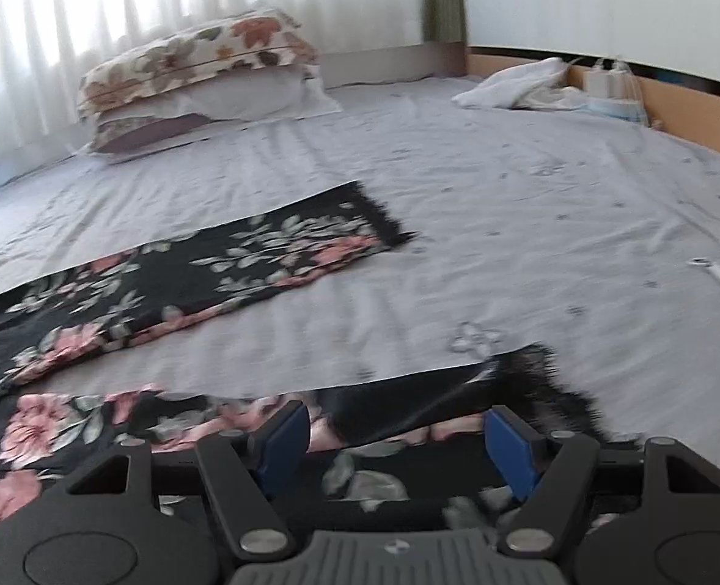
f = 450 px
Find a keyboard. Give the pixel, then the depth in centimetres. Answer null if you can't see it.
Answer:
null
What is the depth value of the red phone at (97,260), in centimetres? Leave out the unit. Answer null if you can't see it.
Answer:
null
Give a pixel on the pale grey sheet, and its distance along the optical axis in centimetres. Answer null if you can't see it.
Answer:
(527,205), 49.5 cm
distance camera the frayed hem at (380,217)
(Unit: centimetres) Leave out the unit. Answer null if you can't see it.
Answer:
52.3
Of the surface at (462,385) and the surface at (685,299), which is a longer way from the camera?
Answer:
surface at (685,299)
